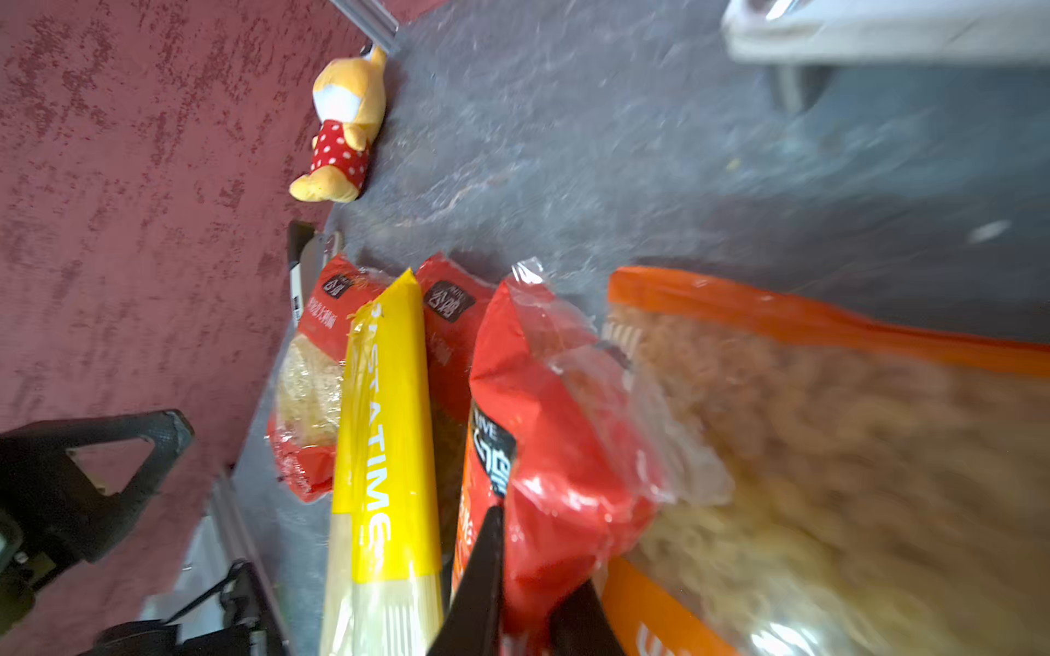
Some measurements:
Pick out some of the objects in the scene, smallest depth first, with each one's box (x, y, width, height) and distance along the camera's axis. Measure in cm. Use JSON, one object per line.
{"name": "yellow pasta package", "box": [606, 267, 444, 389], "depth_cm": 11.5}
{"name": "yellow pasta package", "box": [320, 271, 122, 385], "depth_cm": 17.9}
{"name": "plush toy", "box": [289, 45, 98, 157], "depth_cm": 46.6}

